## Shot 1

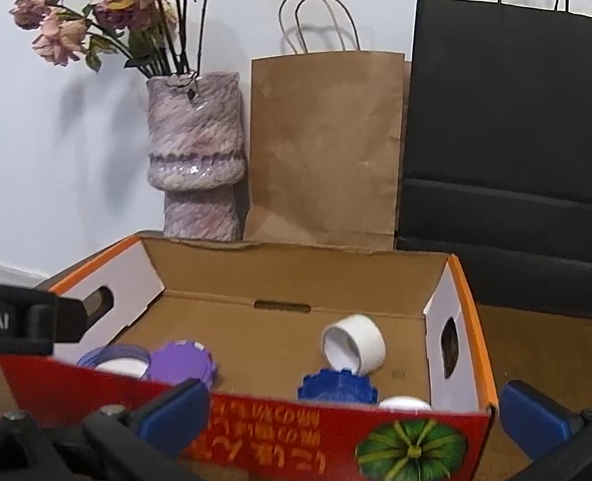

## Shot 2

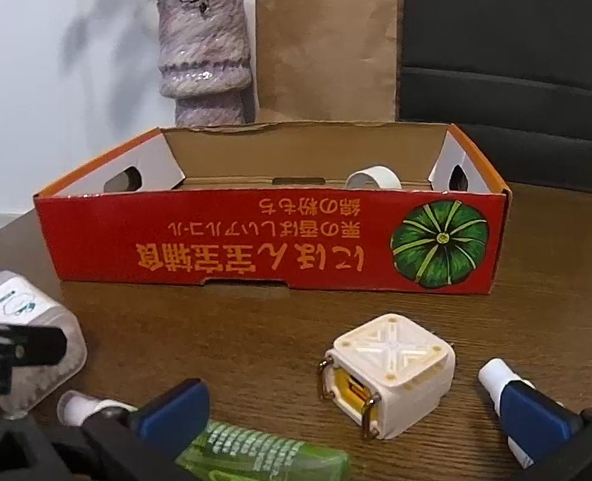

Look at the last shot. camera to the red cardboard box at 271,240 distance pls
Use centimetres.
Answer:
27.6
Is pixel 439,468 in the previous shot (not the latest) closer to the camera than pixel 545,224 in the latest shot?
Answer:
Yes
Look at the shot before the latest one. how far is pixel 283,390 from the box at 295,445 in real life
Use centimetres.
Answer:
10.8
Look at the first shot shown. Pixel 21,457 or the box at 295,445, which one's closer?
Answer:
pixel 21,457
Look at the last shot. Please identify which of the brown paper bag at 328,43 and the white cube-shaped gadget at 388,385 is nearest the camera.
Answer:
white cube-shaped gadget
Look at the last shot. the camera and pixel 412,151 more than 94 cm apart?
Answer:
No
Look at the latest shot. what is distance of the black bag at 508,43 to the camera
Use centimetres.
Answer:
43.5
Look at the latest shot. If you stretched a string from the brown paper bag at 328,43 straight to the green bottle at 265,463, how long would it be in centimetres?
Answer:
53.4
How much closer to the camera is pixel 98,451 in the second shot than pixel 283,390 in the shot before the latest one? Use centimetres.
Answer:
25.4
